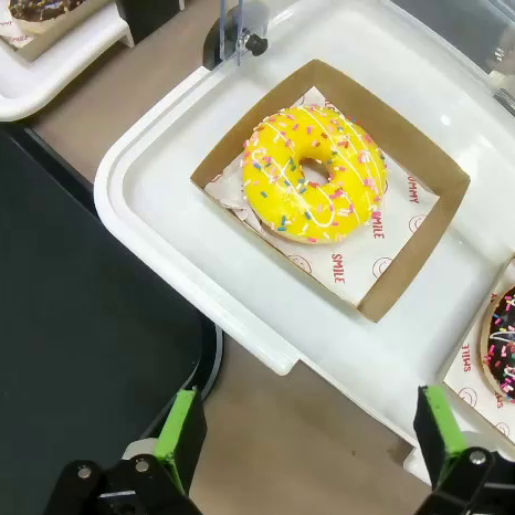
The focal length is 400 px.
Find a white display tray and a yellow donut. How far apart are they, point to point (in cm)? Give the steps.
White display tray: at (277, 314), depth ≈ 25.0 cm
Yellow donut: at (305, 210), depth ≈ 23.2 cm
Gap in the image plane ≈ 6.5 cm
Depth gap = 25.0 - 23.2 = 1.8 cm
Distance = √(gap in the image plane² + depth gap²) = √(6.5² + 1.8²) = 6.7 cm
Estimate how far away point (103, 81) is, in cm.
26.6
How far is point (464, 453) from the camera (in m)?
0.091
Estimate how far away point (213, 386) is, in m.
0.244
